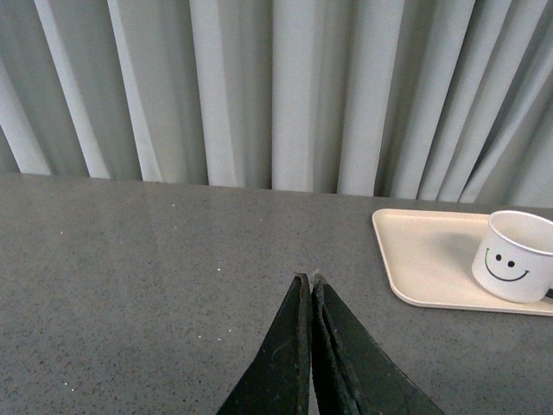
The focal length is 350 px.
Pixel <399, 128> is how far from the camera?
A: 62.3 cm
B: 13.2 cm
C: 28.7 cm

A

dist pixel <506, 137> to pixel <202, 286>?
A: 97.4 cm
B: 317.2 cm
C: 54.0 cm
D: 175.8 cm

C

Which of pixel <168, 318> or pixel <506, 137> is the shorter distance from the camera?
A: pixel <168, 318>
B: pixel <506, 137>

A

What's the distance to pixel <506, 124> from the camera position?
A: 56.1 cm
B: 27.7 cm
C: 113.7 cm
D: 13.7 cm

A

